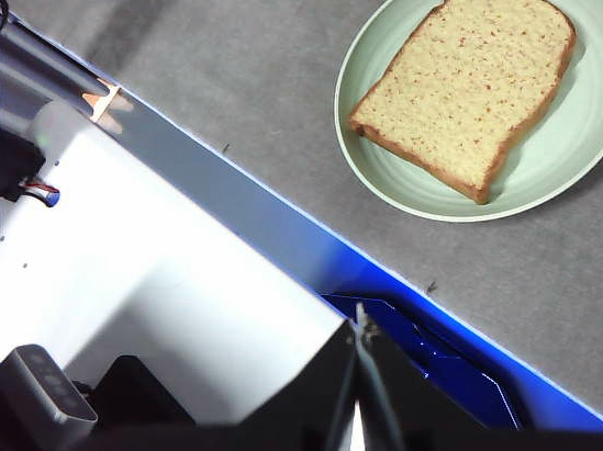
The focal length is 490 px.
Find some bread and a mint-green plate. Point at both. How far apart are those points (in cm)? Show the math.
Bread: at (473, 78), depth ≈ 33.8 cm
Mint-green plate: at (581, 126), depth ≈ 32.3 cm
Difference across the image ≈ 7.5 cm
Depth difference = 33.8 - 32.3 = 1.5 cm
Total distance = sqrt(difference across the image^2 + depth difference^2) = sqrt(7.5^2 + 1.5^2) = 7.6 cm
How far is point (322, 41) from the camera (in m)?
0.418
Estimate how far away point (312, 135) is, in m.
0.398
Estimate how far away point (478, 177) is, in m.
0.318
